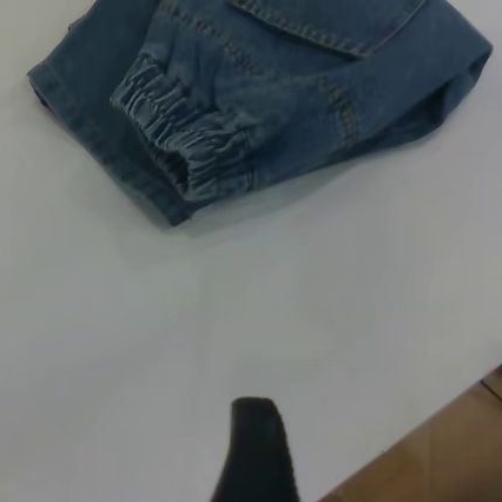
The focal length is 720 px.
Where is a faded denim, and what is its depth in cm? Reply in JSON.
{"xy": [206, 100], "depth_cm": 48.8}
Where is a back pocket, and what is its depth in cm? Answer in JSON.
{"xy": [344, 26], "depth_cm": 50.6}
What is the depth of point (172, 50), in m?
0.499
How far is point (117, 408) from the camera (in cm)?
47.1
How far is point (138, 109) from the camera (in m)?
0.474
